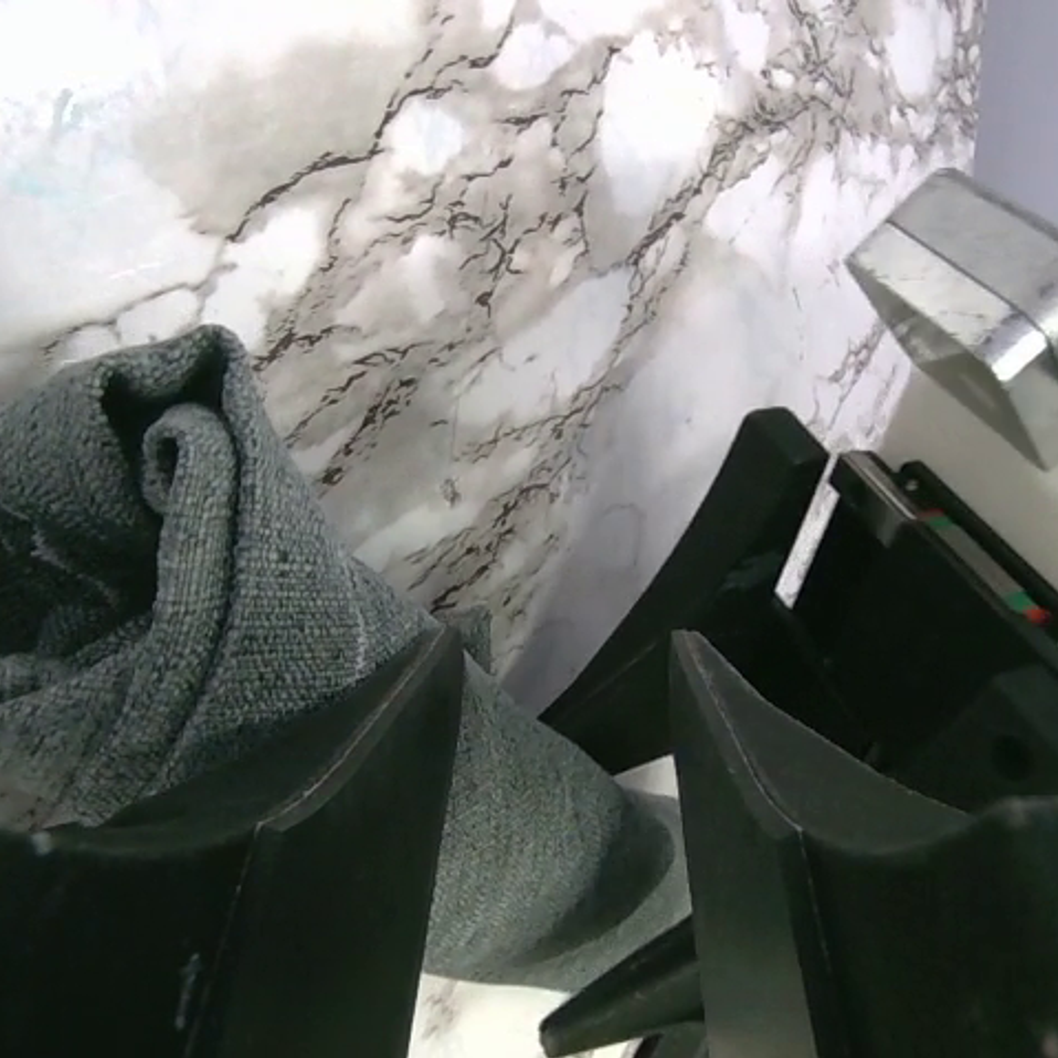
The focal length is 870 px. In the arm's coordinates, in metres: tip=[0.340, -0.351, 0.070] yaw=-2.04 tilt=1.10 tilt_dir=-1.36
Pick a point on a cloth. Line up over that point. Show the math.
Cloth: pixel (124, 590)
Going straight down, the gripper lands at: (356, 595)
Error right in the picture ≈ -0.056 m
Error up in the picture ≈ 0.021 m
Picture right, in the arm's axes = (cos(yaw), sin(yaw)) = (cos(-2.04), sin(-2.04)) = (-0.452, -0.892)
Picture up, in the arm's axes = (-sin(yaw), cos(yaw)) = (0.892, -0.452)
Move = error right * picture right + error up * picture up = -0.056 * (-0.452, -0.892) + 0.021 * (0.892, -0.452) = (0.044, 0.040) m
New position = tip + move = (0.340, -0.351) + (0.044, 0.040) = (0.384, -0.311) m
Distance to move = sqrt(0.044^2 + 0.040^2) = 0.059 m
Lined up already (within 0.02 m)? 0.059 >= 0.02, so no
